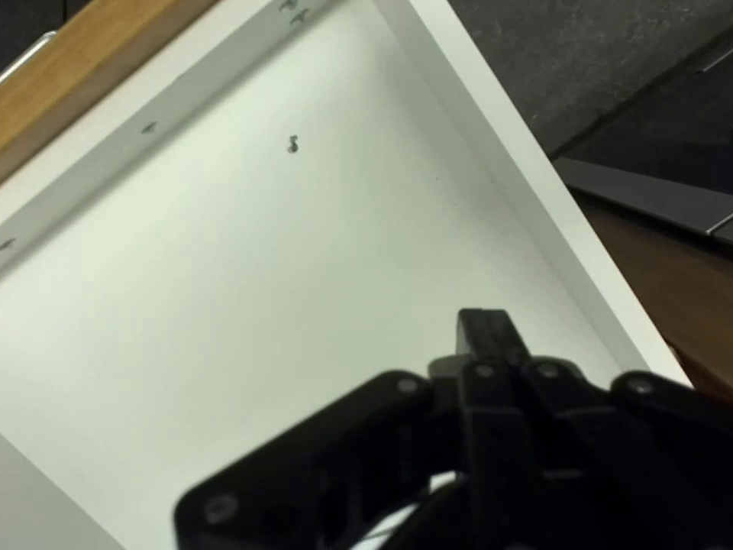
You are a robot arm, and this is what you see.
How far does the surface at <618, 227> lie from the point of view of this shot?
A. 614 mm
B. 287 mm
A. 614 mm
From the camera's point of view, which is nearer: the surface at <589, 263> or the surface at <549, 139>?
A. the surface at <549, 139>
B. the surface at <589, 263>
B. the surface at <589, 263>
The surface at <330, 53> or the surface at <483, 487>: which one is nearer the camera?
A. the surface at <330, 53>
B. the surface at <483, 487>
B. the surface at <483, 487>
quick check: the surface at <665, 351> or the surface at <589, 156> closer to cam?
A. the surface at <665, 351>
B. the surface at <589, 156>
A. the surface at <665, 351>
